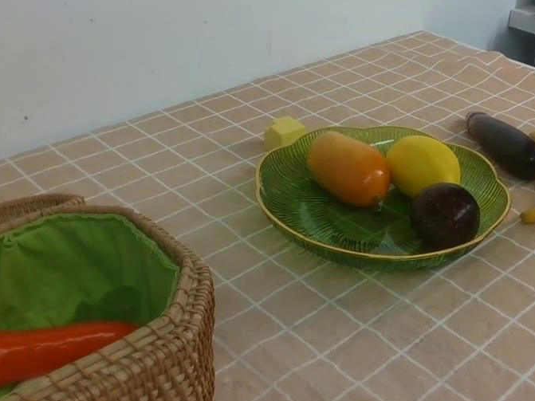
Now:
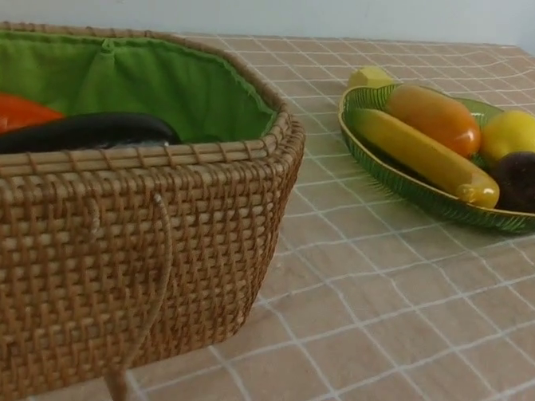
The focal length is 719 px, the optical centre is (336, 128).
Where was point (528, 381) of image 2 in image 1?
out of view
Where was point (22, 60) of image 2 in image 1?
out of view
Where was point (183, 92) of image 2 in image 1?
[93, 257]
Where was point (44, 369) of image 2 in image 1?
out of view
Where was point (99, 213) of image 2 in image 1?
out of view
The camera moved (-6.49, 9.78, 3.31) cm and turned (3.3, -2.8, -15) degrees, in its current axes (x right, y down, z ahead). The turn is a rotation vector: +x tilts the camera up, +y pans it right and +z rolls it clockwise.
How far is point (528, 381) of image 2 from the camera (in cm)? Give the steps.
In image 1: out of view, so can't triangulate
Estimated depth ≈ 46.6 cm
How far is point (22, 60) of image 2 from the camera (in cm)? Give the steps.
In image 1: out of view, so can't triangulate
Estimated depth ≈ 43.1 cm
